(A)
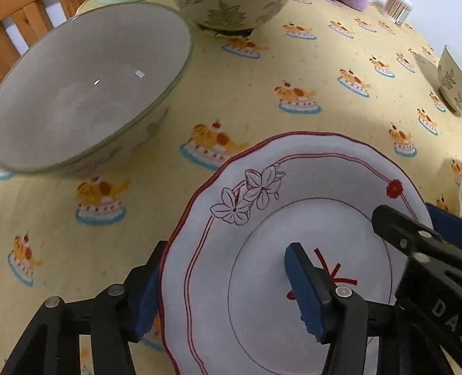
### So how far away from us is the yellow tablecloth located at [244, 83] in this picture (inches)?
6.7

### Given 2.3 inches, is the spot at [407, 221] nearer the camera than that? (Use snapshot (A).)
no

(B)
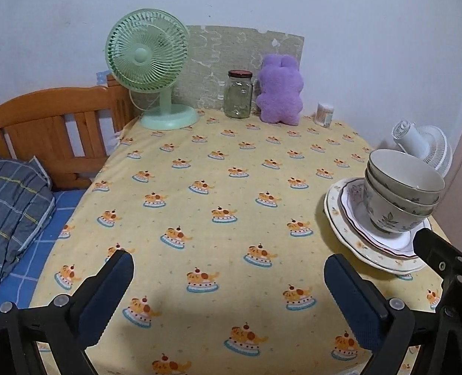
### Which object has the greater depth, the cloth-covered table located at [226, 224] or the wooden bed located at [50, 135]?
wooden bed

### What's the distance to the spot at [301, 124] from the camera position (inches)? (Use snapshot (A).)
6.4

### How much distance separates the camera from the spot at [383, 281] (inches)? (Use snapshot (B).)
9.7

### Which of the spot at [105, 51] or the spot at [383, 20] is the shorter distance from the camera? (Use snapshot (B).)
spot at [105, 51]

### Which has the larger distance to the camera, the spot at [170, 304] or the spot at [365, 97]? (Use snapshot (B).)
spot at [365, 97]

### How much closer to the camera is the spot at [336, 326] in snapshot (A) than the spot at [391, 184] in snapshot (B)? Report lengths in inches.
6.5

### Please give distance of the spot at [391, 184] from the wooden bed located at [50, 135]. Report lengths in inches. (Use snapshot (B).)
41.4

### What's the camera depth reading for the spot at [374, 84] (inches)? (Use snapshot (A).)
7.7

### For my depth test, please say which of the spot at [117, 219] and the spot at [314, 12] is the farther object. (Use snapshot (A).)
spot at [314, 12]

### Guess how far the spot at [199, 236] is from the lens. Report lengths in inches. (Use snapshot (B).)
12.1

